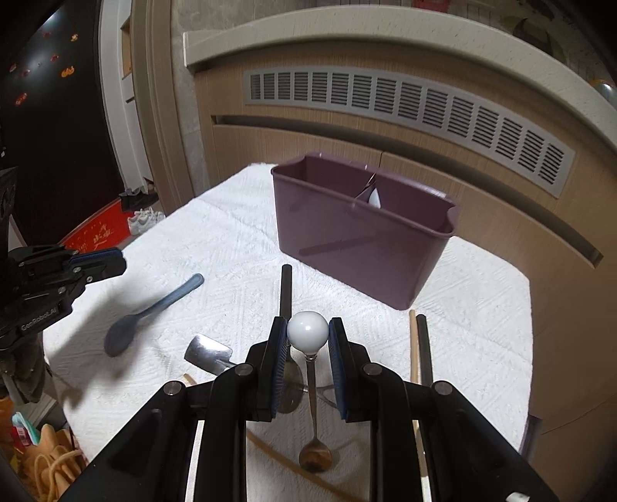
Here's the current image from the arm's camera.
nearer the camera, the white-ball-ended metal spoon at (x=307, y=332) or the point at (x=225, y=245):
The white-ball-ended metal spoon at (x=307, y=332)
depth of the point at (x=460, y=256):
11.7 inches
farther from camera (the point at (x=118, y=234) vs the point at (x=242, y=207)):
The point at (x=118, y=234)
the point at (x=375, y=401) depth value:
2.6 inches
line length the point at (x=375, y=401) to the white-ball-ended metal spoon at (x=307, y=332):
1.8 inches
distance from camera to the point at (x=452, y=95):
8.3 inches
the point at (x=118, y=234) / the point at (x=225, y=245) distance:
54.7 inches
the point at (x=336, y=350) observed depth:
3.7 inches
